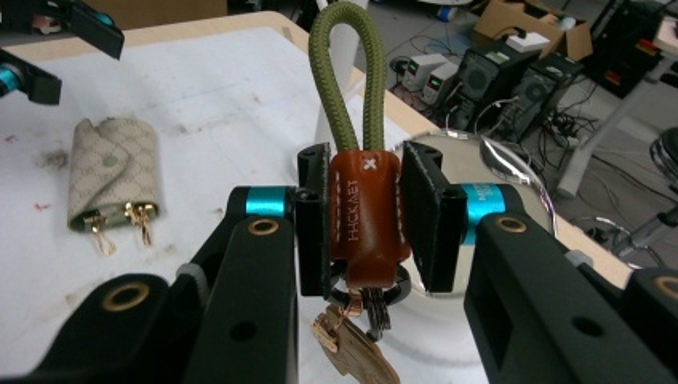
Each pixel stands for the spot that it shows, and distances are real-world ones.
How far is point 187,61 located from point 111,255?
29.5 cm

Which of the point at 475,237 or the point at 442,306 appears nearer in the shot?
the point at 475,237

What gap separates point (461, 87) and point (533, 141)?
0.495 metres

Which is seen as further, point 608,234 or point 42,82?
point 608,234

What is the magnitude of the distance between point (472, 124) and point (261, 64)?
1.274m

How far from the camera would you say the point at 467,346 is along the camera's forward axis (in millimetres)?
248

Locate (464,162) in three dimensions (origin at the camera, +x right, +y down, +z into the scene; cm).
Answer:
(9.4, -2.2, 25.9)

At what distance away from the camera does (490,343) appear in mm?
71

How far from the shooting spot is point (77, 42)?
44.2 cm

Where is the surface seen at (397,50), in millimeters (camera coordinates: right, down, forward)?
(352, -844, 2076)

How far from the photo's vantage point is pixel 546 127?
5.583 ft

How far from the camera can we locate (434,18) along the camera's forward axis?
253.6 centimetres

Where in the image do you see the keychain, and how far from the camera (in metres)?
(357, 210), 0.107 metres

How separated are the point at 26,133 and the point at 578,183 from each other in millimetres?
1656

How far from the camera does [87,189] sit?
26.3 centimetres

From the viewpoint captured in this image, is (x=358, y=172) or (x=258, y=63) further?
(x=258, y=63)

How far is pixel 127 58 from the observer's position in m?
0.436

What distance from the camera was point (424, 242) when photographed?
93 millimetres
